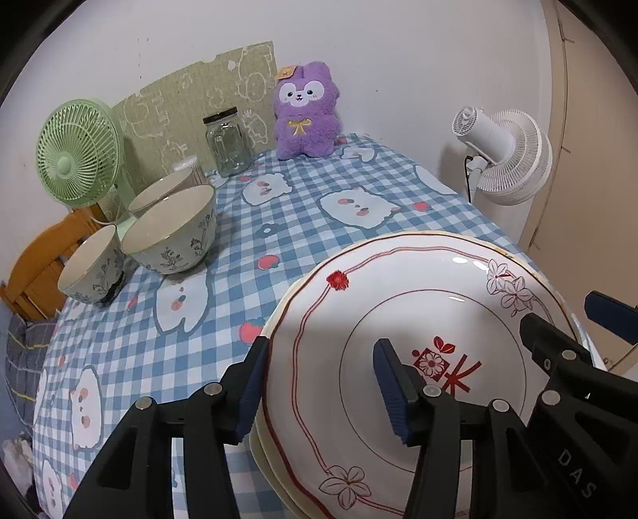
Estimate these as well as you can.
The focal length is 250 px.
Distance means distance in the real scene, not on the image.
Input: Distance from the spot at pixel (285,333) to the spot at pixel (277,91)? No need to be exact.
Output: 19 inches.
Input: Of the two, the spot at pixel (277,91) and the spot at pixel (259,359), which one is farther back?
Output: The spot at pixel (277,91).
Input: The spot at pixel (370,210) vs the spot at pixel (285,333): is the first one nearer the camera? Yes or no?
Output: No.
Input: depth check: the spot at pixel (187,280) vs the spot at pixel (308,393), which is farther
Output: The spot at pixel (187,280).
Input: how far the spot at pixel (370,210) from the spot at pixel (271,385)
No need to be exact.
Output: 9 inches.
